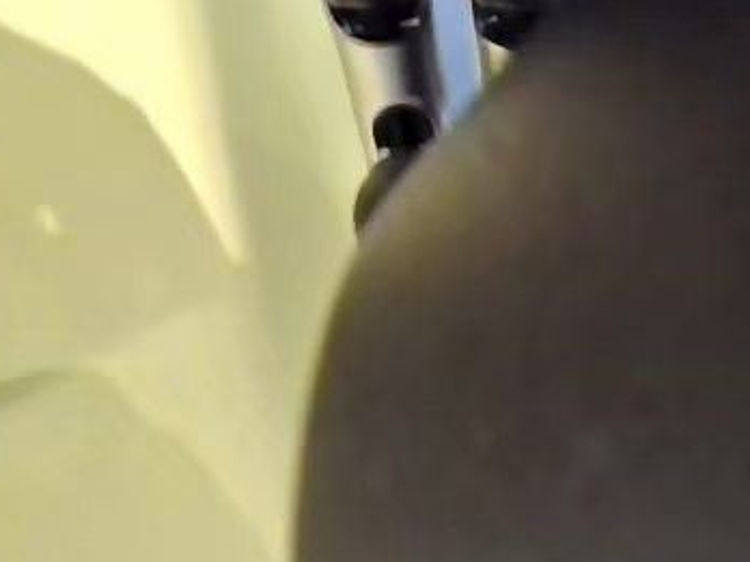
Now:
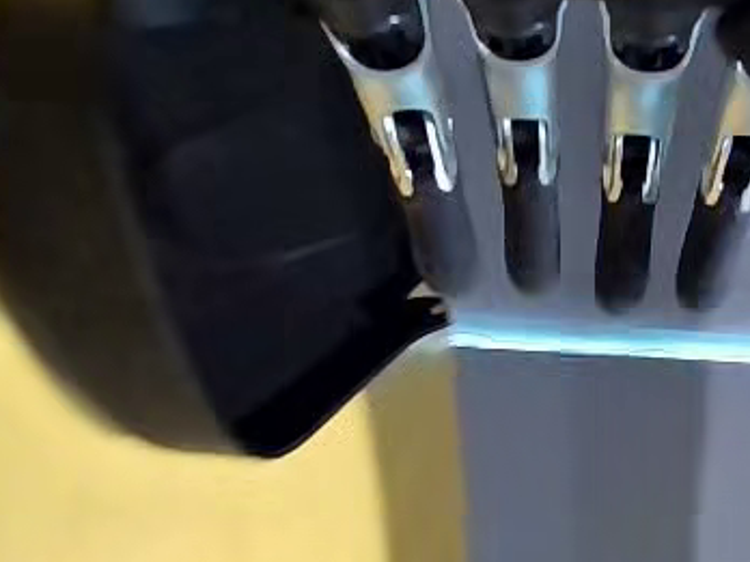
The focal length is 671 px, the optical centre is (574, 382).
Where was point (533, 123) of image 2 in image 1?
moved
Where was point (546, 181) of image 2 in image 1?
moved
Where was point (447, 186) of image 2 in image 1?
moved
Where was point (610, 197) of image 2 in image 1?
moved
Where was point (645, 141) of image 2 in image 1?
moved
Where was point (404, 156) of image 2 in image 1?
moved
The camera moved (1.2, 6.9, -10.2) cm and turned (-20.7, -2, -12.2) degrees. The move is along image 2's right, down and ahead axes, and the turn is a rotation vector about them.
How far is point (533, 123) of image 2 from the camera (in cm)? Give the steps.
Same point in image 1: it moved, so can't triangulate
Estimated depth ≈ 13.0 cm
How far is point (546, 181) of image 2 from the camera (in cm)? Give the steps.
Same point in image 1: it moved, so can't triangulate
Estimated depth ≈ 13.9 cm
